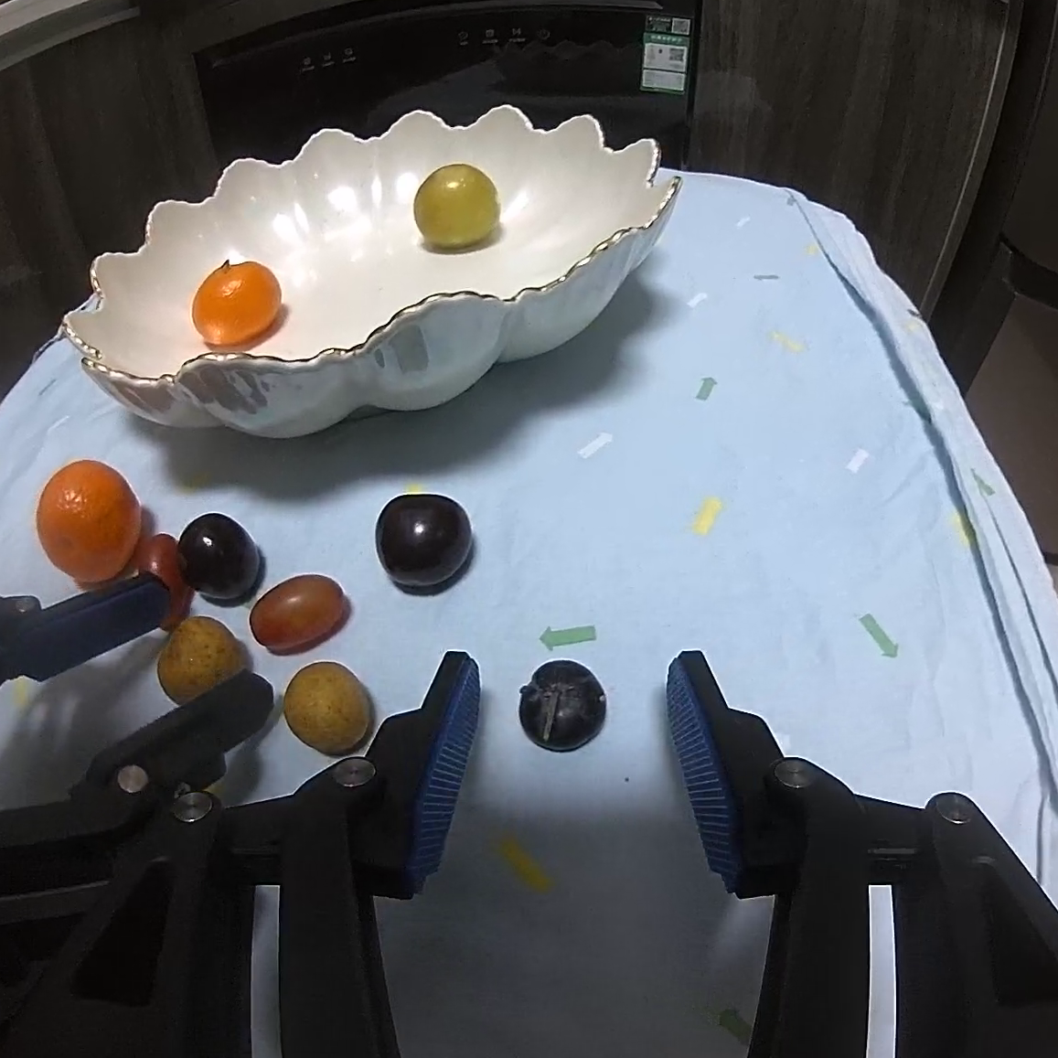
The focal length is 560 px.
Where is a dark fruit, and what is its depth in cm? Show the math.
Pixel: (562, 703)
Edges: (518, 706), (606, 706)
Apparent size = 606 - 518 = 88 px
Physical size ~ 2.1 cm
Distance = focal length * physical size / apparent size = 560 * 2.1 / 88 = 13.4 cm
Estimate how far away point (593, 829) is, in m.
0.115
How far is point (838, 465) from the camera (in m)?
0.184
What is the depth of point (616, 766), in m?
0.125
